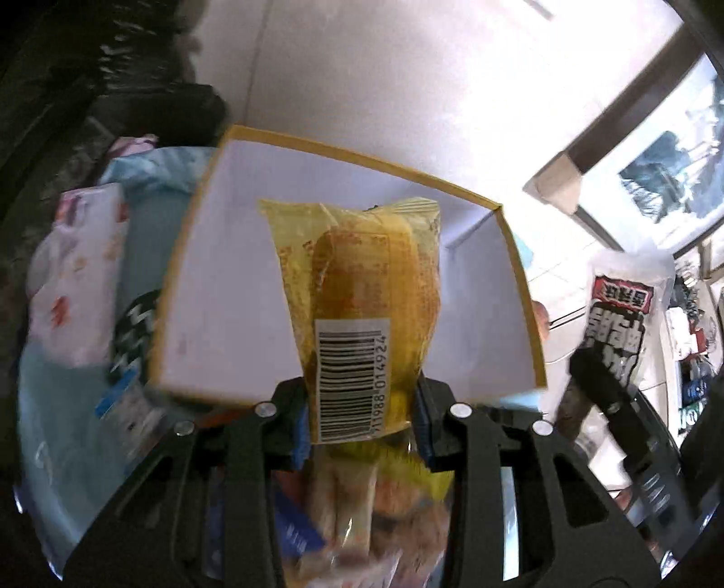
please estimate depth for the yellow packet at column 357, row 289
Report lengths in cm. The depth is 8.5 centimeters.
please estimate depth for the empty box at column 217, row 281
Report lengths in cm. The depth is 25.8 centimeters.
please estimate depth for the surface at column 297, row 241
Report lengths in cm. The depth is 8.4 centimeters.
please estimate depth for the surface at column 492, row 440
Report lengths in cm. The depth is 6.3 centimeters.
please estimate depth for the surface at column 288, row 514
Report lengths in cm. The depth is 15.7 centimeters.
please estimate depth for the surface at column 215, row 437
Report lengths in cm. The depth is 6.7 centimeters.
